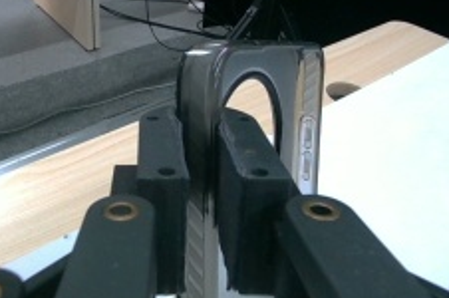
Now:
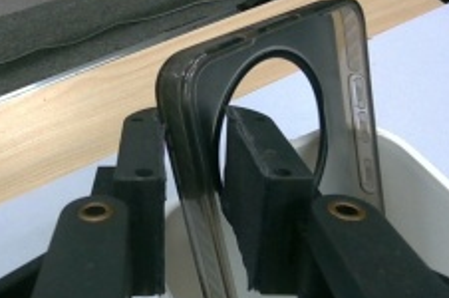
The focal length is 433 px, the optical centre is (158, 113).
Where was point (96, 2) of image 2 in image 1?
[40, 90]
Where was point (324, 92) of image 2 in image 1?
moved
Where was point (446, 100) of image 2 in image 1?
[332, 185]
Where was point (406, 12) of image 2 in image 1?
hidden
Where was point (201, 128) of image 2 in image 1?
moved
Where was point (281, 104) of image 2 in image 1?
hidden
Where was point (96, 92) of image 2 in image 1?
[29, 186]
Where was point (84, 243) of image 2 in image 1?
on the gripper
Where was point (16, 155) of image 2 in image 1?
out of view
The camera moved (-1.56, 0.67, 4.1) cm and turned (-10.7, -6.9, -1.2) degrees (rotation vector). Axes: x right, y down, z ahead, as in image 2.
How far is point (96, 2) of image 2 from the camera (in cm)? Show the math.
In image 1: (40, 90)
Lens distortion: small
With the camera's turn undone = (40, 90) rotated by (10.7, 6.9, 1.2) degrees = (93, 7)
Shift in y = 7 - 2 = 5 px, too small to triangulate
Depth ≈ 153.4 cm
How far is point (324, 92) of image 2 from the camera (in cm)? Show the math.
In image 1: it moved, so can't triangulate
Depth ≈ 12.7 cm
